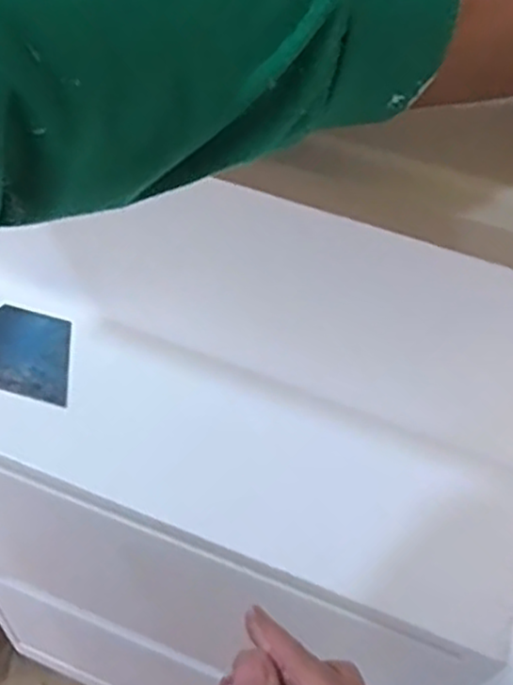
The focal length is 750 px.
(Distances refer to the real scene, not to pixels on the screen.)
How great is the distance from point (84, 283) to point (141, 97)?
0.57m

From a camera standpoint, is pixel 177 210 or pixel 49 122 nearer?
pixel 49 122

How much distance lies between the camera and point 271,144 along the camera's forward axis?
25.6 centimetres

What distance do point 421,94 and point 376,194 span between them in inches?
2.28

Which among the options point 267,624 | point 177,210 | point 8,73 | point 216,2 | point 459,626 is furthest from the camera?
point 177,210

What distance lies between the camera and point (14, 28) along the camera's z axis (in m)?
0.19

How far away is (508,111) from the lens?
13.95 inches

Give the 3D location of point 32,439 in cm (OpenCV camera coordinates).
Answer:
(-21.0, 9.1, 69.9)

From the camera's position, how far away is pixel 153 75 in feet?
0.72

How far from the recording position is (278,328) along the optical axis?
31.72 inches

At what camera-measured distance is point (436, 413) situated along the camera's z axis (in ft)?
2.53

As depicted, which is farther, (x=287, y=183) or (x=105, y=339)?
(x=105, y=339)

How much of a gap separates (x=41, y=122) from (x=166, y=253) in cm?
57.3

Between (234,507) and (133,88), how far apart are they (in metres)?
0.52

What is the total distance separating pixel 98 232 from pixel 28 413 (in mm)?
193

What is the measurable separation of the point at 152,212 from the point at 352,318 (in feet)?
0.78

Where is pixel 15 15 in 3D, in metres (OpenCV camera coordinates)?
(-0.063, -0.085, 0.193)

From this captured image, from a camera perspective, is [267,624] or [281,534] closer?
[267,624]

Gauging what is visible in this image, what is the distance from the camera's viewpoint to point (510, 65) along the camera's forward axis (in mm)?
283

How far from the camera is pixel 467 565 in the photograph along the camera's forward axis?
25.71 inches

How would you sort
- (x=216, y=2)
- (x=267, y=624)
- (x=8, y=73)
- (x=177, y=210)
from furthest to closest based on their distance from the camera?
(x=177, y=210) > (x=267, y=624) > (x=216, y=2) > (x=8, y=73)

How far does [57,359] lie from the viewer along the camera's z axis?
744mm

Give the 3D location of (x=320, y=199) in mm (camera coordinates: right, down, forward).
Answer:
(28, -63, 334)
